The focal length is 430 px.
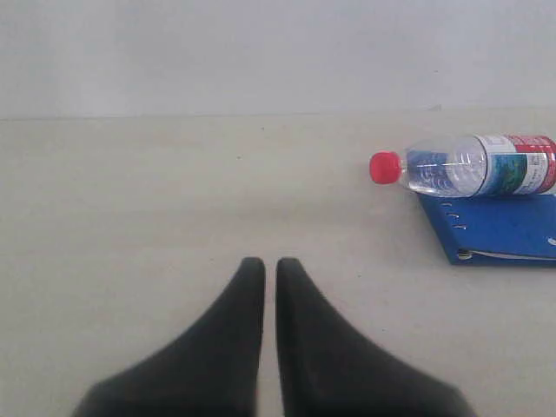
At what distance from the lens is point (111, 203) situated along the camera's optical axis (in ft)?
1.560

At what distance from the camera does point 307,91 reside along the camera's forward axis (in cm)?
69.1

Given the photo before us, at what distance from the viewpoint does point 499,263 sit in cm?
40.3

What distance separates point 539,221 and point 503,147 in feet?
0.274

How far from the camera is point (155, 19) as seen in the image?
60.4 centimetres

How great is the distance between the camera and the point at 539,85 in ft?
2.390

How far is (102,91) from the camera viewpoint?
654mm

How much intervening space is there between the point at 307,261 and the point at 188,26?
40.0 cm

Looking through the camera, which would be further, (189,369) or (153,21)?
(153,21)

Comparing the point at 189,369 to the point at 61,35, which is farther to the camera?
the point at 61,35

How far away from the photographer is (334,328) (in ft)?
0.250

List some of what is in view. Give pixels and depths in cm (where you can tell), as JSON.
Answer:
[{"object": "water bottle", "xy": [473, 164]}, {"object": "blue binder", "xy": [499, 228], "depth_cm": 42.5}]

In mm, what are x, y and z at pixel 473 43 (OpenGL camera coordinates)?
(309, 229, -675)

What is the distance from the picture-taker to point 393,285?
0.374 meters

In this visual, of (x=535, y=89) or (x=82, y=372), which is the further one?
(x=535, y=89)

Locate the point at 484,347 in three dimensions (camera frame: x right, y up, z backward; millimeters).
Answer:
(155, -118, -323)

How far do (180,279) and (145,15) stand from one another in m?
0.403

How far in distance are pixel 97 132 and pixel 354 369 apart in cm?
64.1
